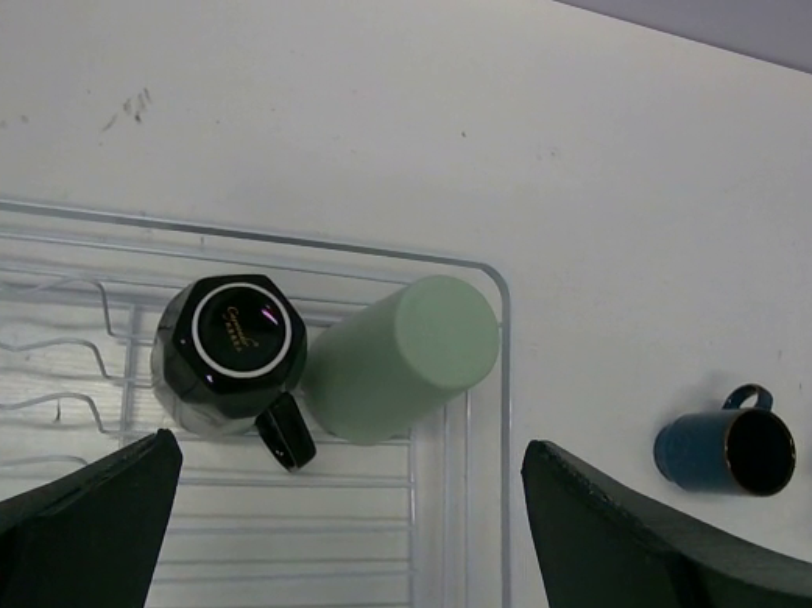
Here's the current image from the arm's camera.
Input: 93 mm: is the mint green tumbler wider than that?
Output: Nope
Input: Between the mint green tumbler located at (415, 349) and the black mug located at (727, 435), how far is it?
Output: 263 mm
